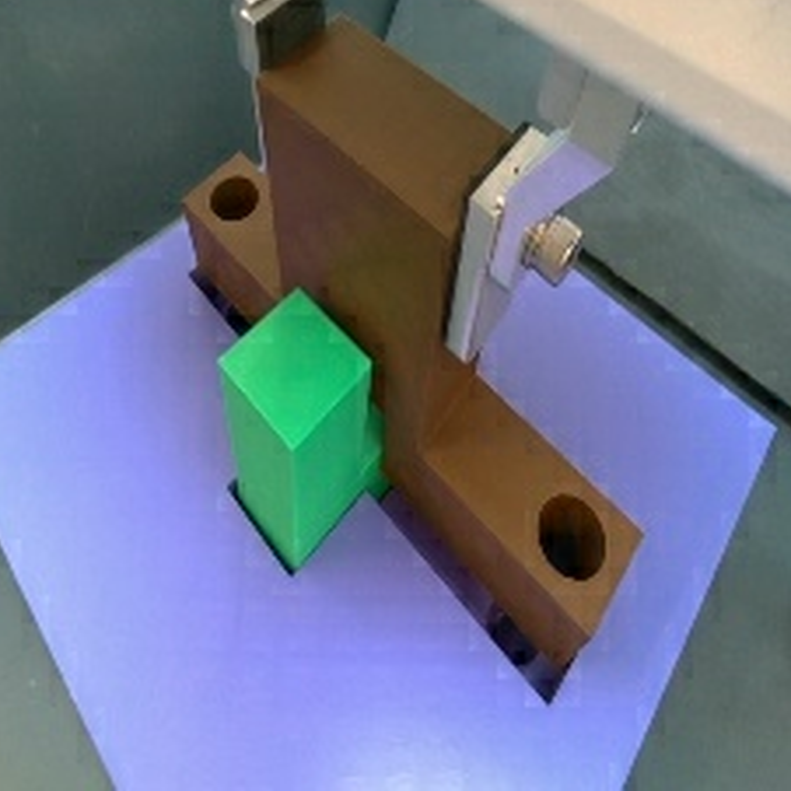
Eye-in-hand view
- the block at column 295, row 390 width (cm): 3.9
